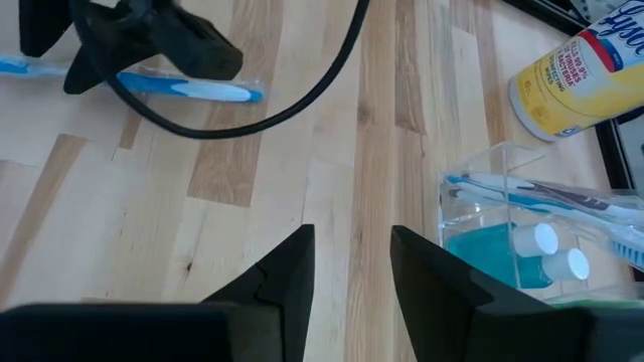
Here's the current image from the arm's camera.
**Question:** What distance along the pointing axis separates the jaws from the blue-bristled toothbrush near (x=16, y=66) (mm)? No need to be exact.
**Answer:** 131 mm

**Question:** The blue-bristled toothbrush near (x=16, y=66): left or right of the hand?
**Answer:** left

